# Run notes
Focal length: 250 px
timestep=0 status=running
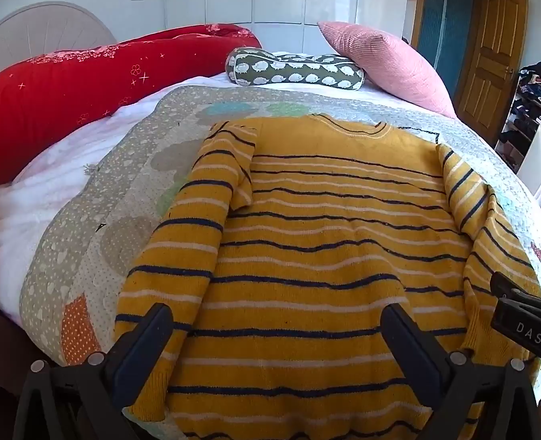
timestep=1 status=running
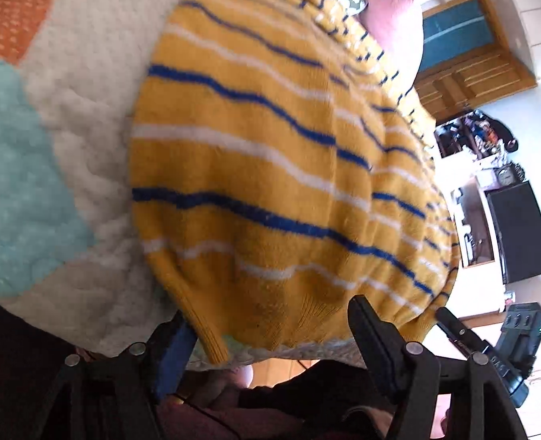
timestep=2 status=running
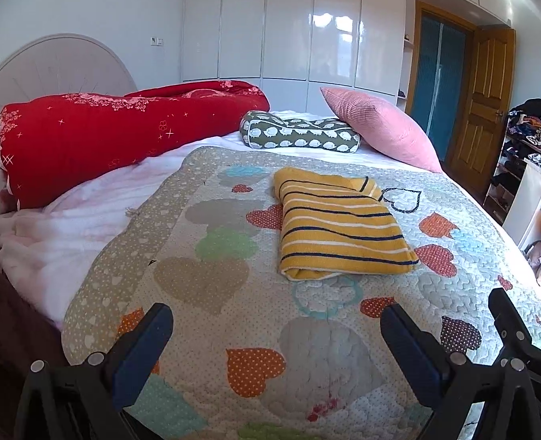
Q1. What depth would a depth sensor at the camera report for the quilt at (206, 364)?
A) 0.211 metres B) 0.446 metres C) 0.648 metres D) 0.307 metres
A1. A

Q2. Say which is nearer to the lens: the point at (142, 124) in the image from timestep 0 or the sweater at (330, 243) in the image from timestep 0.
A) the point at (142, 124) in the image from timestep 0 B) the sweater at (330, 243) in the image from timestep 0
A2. B

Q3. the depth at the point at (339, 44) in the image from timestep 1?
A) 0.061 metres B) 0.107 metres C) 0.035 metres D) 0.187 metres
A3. D

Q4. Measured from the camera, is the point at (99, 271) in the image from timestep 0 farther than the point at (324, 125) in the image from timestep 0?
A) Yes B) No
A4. B

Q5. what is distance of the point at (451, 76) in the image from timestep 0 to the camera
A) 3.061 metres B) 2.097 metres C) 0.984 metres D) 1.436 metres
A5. B

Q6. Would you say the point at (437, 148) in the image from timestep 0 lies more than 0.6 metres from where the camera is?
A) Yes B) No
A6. B

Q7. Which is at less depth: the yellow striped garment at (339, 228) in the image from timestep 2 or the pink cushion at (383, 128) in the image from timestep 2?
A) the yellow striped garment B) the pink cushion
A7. A

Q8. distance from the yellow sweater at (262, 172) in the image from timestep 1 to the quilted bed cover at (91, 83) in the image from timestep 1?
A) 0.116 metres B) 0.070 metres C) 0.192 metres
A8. B

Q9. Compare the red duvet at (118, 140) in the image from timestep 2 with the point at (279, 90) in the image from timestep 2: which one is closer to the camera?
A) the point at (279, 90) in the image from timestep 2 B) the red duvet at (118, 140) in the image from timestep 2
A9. B

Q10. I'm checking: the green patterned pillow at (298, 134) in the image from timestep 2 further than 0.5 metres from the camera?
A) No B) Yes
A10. B

